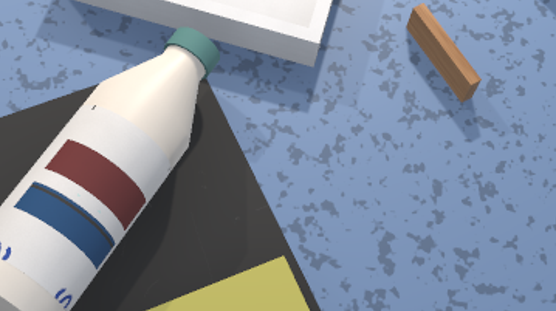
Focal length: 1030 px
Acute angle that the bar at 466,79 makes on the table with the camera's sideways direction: 59 deg
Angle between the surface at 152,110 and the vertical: 69 deg
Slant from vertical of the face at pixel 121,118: 89 deg
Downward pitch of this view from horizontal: 64 deg
